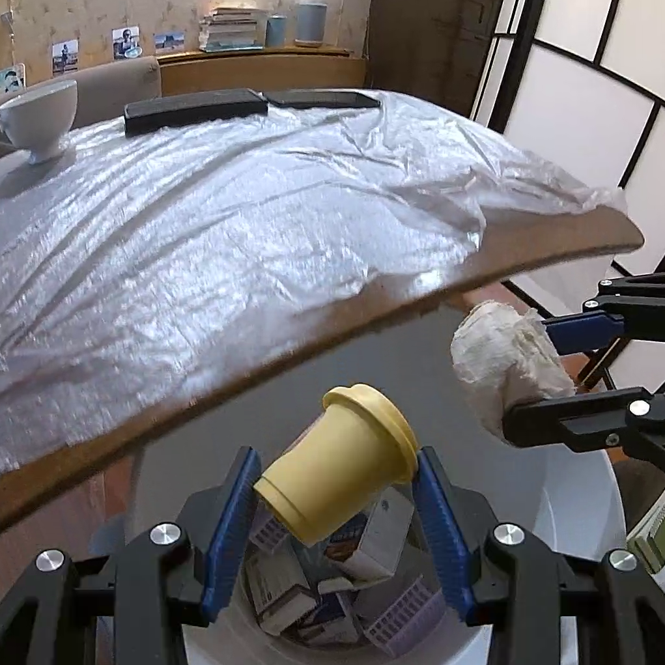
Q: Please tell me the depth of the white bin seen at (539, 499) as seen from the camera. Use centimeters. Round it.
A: 26 cm
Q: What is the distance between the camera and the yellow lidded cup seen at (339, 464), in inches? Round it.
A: 4 in
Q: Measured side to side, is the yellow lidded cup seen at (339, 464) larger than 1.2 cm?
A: yes
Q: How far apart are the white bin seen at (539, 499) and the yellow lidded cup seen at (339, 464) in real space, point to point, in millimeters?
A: 236 mm
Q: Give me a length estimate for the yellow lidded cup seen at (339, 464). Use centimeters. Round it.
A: 4 cm
